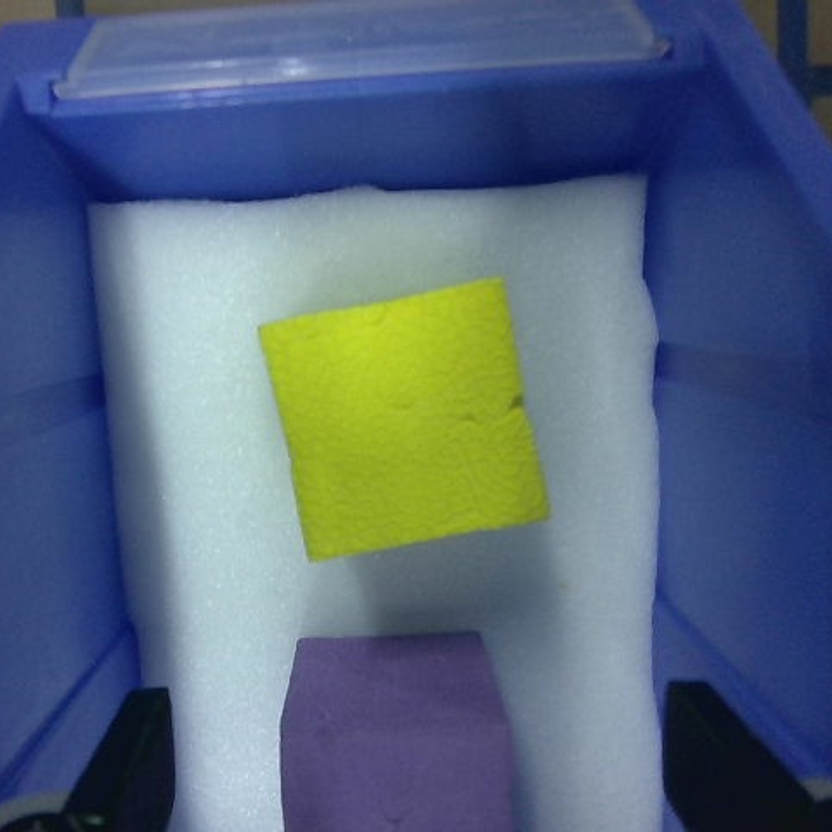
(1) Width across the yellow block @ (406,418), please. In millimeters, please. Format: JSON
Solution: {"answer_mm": 56}
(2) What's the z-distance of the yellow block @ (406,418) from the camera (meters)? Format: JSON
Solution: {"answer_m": 0.188}
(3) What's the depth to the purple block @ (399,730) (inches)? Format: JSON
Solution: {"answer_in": 8.0}
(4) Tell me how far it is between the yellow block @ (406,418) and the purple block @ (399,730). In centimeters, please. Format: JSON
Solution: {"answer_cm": 8.0}
